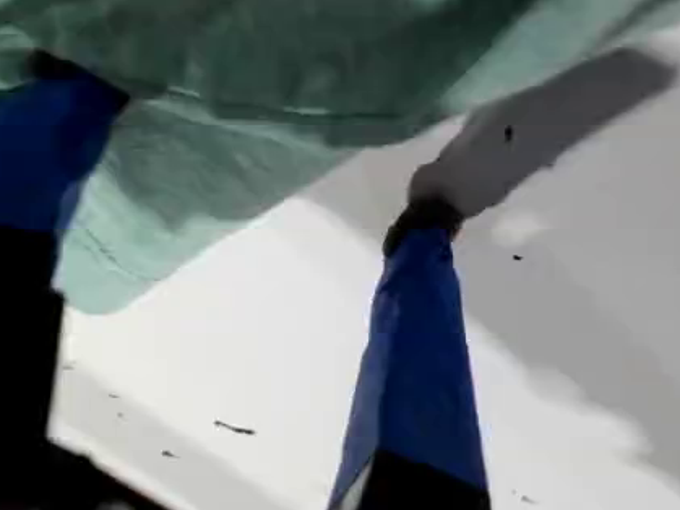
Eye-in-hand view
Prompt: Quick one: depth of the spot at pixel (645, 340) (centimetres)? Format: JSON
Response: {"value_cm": 12.8}

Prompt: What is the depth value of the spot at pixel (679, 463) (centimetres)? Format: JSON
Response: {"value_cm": 15.0}

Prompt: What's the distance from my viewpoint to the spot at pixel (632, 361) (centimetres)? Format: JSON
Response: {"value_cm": 13.2}

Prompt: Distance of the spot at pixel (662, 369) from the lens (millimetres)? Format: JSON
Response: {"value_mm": 132}

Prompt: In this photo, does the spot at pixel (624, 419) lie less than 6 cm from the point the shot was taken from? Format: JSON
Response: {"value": false}

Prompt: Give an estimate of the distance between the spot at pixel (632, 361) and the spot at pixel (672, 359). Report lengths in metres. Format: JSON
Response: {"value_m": 0.006}

